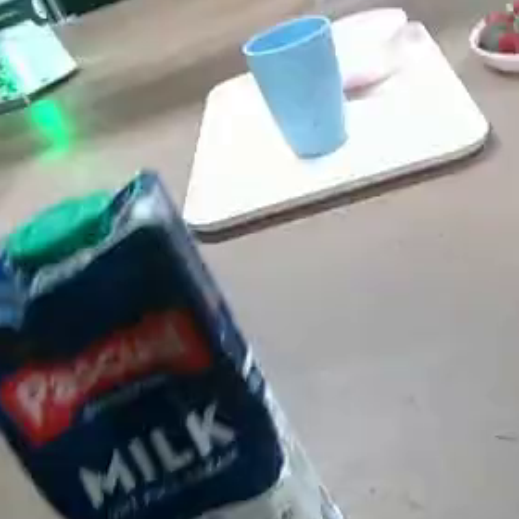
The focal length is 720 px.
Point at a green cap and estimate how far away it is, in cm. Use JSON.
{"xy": [75, 225], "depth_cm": 19.4}
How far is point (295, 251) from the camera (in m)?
0.537
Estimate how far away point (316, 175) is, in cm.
61.9
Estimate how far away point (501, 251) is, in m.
0.456
